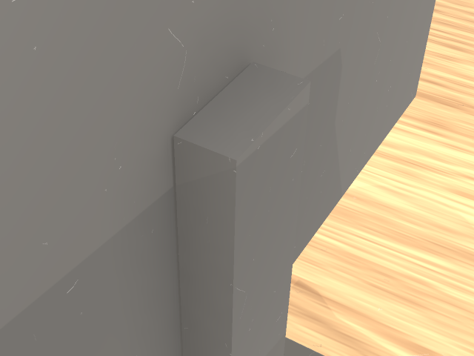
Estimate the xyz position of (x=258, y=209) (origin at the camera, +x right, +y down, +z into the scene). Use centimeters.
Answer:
(0.8, 1.2, 29.1)

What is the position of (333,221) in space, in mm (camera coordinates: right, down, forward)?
(80, 36, 637)

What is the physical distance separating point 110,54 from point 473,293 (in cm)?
43.9

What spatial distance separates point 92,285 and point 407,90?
36.1cm

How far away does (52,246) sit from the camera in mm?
227

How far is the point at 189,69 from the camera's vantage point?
261mm

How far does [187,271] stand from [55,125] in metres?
0.116

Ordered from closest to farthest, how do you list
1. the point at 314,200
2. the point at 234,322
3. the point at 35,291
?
the point at 35,291
the point at 234,322
the point at 314,200

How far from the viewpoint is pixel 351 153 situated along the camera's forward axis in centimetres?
48.4

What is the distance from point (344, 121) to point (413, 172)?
0.853 feet

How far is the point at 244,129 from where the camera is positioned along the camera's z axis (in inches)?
10.56

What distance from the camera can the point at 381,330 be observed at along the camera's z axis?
0.553m

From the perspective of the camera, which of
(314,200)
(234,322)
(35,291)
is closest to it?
(35,291)

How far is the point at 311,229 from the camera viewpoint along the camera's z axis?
1.524ft

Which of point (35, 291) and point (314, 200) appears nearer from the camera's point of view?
point (35, 291)

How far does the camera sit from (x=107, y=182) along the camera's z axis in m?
0.240

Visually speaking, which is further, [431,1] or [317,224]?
[431,1]

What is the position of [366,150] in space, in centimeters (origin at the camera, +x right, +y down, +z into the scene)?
(8.7, -1.8, 51.5)

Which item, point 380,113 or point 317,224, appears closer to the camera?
point 317,224

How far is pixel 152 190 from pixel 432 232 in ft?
1.341

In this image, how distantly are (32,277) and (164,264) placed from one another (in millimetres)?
82

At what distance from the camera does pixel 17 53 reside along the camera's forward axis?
18.4 cm

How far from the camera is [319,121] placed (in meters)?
0.405
